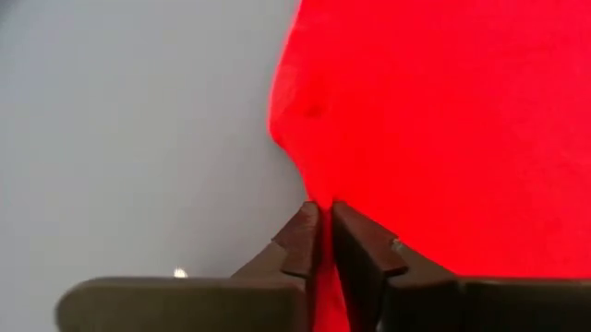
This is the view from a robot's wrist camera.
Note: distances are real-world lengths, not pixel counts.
dist the spot at [381, 80] to the spot at [107, 165]	16.2cm.
dist the spot at [574, 219] to the spot at [401, 263]	13.1cm.
dist the spot at [208, 24] to the spot at [84, 243]	14.9cm.
the spot at [401, 263]/the spot at [574, 219] farther from lens	The spot at [574, 219].
viewer distance to the spot at [208, 24]	19.2cm.
deeper of the spot at [373, 264] and the spot at [107, 165]	The spot at [107, 165].
